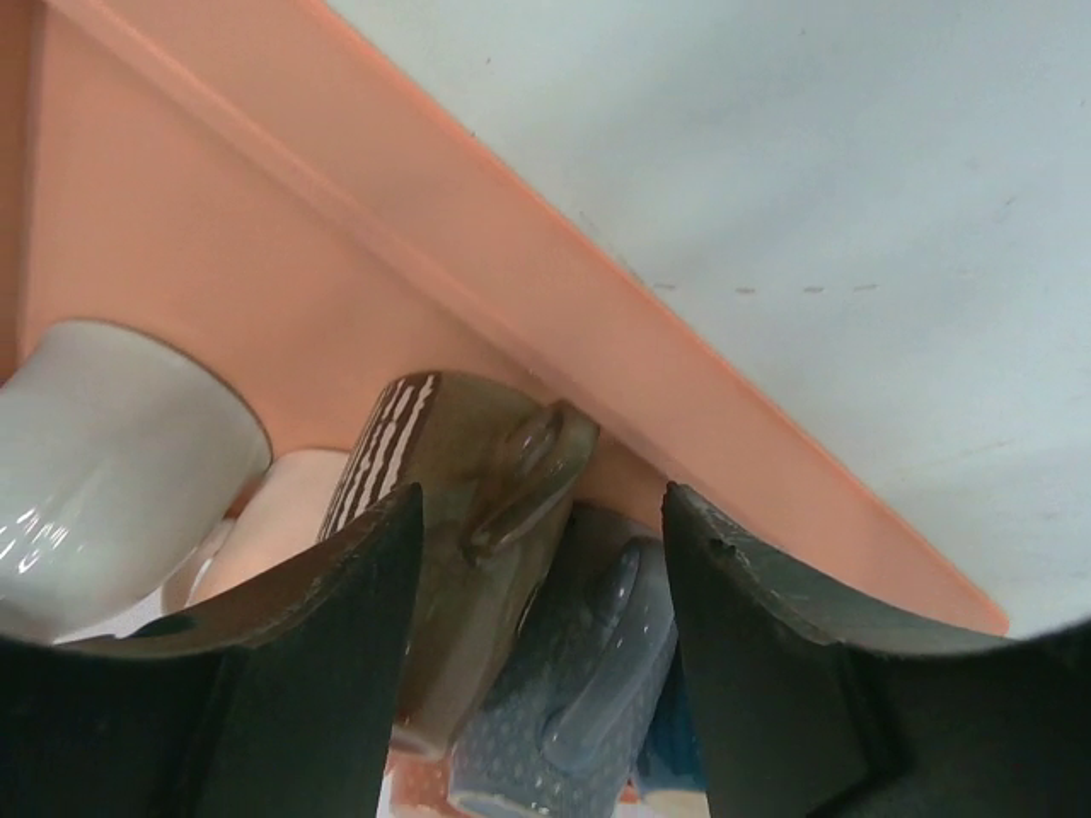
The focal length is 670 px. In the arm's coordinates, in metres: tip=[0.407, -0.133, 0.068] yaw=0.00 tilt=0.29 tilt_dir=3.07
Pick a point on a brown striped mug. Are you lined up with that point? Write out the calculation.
Brown striped mug: pixel (461, 460)
Spot straight below the gripper: (559, 447)
Gap right in the image ≈ -0.024 m
Gap up in the image ≈ -0.008 m
Image right, in the arm's axes = (cos(yaw), sin(yaw)) = (cos(0.00), sin(0.00)) = (1.000, 0.000)
Image up, in the arm's axes = (-sin(yaw), cos(yaw)) = (0.000, 1.000)
Move = gap right * image right + gap up * image up = -0.024 * (1.000, 0.000) + (-0.008) * (0.000, 1.000) = (-0.024, -0.008) m
New position = tip + move = (0.407, -0.133) + (-0.024, -0.008) = (0.383, -0.141) m
Length of the move = sqrt((-0.024)^2 + (-0.008)^2) = 0.025 m
Lined up (within 0.02 m)? 0.025 >= 0.02, so no
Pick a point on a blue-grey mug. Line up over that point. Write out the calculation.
Blue-grey mug: pixel (580, 680)
Spot straight below the gripper: (559, 447)
Gap right in the image ≈ 0.014 m
Gap up in the image ≈ -0.061 m
Image right, in the arm's axes = (cos(yaw), sin(yaw)) = (cos(0.00), sin(0.00)) = (1.000, 0.000)
Image up, in the arm's axes = (-sin(yaw), cos(yaw)) = (0.000, 1.000)
Move = gap right * image right + gap up * image up = 0.014 * (1.000, 0.000) + (-0.061) * (0.000, 1.000) = (0.014, -0.061) m
New position = tip + move = (0.407, -0.133) + (0.014, -0.061) = (0.421, -0.194) m
Length of the move = sqrt(0.014^2 + (-0.061)^2) = 0.063 m
Lined up before the move (within 0.02 m)? 0.063 >= 0.02, so no
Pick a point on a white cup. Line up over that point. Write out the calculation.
White cup: pixel (101, 460)
Spot straight below the gripper: (559, 447)
Gap right in the image ≈ -0.130 m
Gap up in the image ≈ -0.025 m
Image right, in the arm's axes = (cos(yaw), sin(yaw)) = (cos(0.00), sin(0.00)) = (1.000, 0.000)
Image up, in the arm's axes = (-sin(yaw), cos(yaw)) = (0.000, 1.000)
Move = gap right * image right + gap up * image up = -0.130 * (1.000, 0.000) + (-0.025) * (0.000, 1.000) = (-0.130, -0.025) m
New position = tip + move = (0.407, -0.133) + (-0.130, -0.025) = (0.277, -0.158) m
Length of the move = sqrt((-0.130)^2 + (-0.025)^2) = 0.132 m
Lined up before the move (within 0.02 m)? 0.132 >= 0.02, so no
